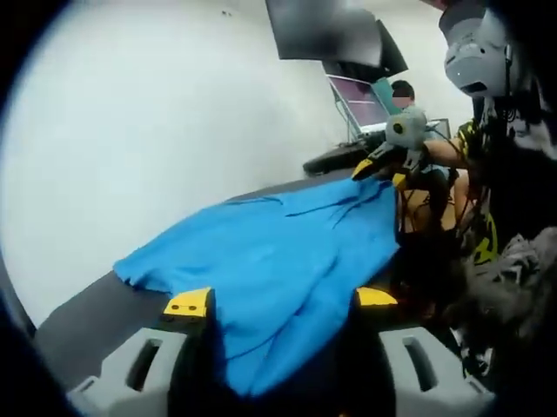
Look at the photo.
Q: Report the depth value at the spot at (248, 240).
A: Its depth is about 264 millimetres.
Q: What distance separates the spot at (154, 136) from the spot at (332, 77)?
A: Roughly 721 millimetres in a straight line.
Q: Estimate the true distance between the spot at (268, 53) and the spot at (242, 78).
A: Estimated: 537 millimetres.
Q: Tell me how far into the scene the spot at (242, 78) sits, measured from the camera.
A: Close to 934 millimetres.
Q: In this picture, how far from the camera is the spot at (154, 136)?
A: 568 millimetres.
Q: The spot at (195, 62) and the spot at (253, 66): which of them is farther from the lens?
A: That would be the spot at (253, 66).
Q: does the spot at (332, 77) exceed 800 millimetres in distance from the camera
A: no
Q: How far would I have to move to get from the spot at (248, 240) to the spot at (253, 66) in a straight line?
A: They're about 1303 millimetres apart.
